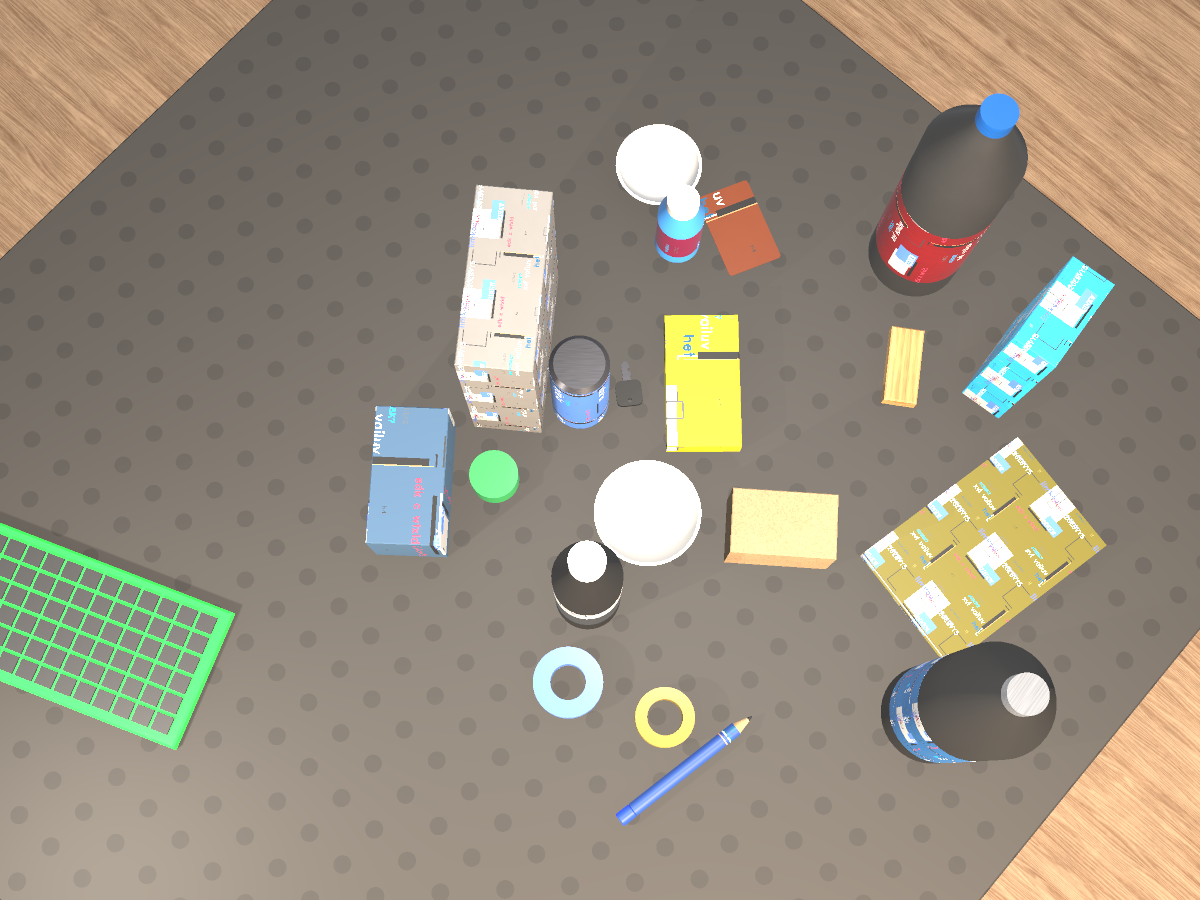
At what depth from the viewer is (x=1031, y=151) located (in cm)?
244.9

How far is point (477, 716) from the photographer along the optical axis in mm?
1336

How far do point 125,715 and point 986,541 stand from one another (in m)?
0.793

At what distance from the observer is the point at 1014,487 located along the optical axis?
1.369 meters

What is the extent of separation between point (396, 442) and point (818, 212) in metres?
0.470

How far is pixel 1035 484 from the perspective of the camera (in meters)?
1.370

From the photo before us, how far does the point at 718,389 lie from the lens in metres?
1.379

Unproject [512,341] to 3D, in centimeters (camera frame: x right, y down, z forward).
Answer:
(-7.0, -8.7, 119.0)

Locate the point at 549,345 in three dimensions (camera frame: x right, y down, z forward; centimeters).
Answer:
(-4.7, -9.8, 138.4)

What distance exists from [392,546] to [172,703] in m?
0.242

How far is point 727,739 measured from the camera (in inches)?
51.98

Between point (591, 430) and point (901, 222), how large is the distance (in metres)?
0.341

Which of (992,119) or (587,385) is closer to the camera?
(992,119)

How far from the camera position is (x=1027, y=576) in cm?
135.1

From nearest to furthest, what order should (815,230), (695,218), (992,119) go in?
(992,119)
(695,218)
(815,230)

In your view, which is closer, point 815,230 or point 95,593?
point 95,593

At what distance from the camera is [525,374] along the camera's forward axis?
1194 mm
